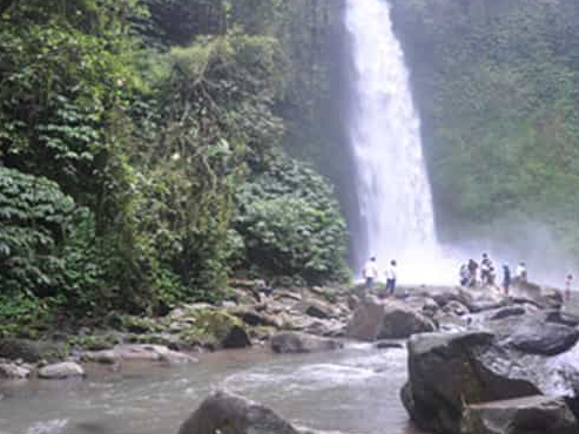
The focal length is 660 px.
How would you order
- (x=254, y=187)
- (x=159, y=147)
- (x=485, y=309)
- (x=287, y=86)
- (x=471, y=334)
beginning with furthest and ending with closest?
(x=287, y=86)
(x=254, y=187)
(x=485, y=309)
(x=159, y=147)
(x=471, y=334)

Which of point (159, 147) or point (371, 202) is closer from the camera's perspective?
point (159, 147)

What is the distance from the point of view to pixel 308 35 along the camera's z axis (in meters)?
24.7

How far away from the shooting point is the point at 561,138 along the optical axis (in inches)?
1276

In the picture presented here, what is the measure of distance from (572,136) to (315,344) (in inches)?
1041

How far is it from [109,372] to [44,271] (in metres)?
2.93

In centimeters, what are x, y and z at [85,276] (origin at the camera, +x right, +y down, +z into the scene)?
(-339, 98, 1112)

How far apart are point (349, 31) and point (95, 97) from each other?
2097 centimetres

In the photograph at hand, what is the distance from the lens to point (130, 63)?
14607mm

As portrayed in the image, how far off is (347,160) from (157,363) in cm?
1932

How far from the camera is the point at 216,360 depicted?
9604 millimetres

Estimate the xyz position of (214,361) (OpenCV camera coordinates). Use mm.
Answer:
(-1072, 2073, 9511)

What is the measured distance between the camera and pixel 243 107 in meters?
18.1

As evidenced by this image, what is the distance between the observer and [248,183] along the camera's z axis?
18927 mm

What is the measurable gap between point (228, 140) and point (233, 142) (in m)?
1.33

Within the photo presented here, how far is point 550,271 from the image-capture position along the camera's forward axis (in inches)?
1126

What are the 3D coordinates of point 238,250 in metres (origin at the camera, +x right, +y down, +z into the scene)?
(-1.19, 0.79, 15.71)

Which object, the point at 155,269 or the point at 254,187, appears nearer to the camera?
the point at 155,269

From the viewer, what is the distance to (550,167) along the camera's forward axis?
31629 millimetres

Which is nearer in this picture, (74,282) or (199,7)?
(74,282)

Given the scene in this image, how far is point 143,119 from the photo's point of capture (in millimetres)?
16052

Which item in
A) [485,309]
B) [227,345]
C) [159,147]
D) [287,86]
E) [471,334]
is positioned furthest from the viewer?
[287,86]

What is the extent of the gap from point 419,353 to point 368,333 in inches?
223
